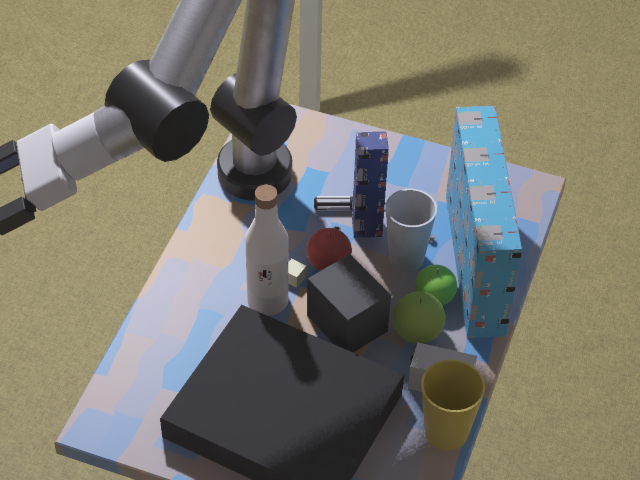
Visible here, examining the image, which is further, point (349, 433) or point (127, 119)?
point (349, 433)

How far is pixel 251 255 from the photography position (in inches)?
81.79

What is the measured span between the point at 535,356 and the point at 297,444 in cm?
137.9

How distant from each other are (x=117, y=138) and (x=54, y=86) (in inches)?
78.95

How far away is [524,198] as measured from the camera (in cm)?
232.4

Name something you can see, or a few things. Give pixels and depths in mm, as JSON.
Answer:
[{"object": "cup", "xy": [450, 393], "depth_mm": 2027}]

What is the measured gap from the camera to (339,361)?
6.754 ft

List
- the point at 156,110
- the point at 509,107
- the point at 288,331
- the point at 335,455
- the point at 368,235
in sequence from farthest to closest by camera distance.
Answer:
the point at 509,107
the point at 368,235
the point at 288,331
the point at 335,455
the point at 156,110

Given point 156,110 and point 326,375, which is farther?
point 326,375

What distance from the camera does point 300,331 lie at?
2.091 meters

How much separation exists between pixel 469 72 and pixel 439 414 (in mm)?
2013

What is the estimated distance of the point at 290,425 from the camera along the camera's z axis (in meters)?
1.990

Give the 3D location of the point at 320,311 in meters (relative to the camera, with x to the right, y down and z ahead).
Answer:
(0.001, 0.101, 2.120)

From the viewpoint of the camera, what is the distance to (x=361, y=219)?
2.235 metres

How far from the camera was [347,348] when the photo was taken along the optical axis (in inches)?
82.97

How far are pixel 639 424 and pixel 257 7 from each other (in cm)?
148.5

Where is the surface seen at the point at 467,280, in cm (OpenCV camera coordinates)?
(20.8, 5.7, 212.0)

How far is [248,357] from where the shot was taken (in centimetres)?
206.1
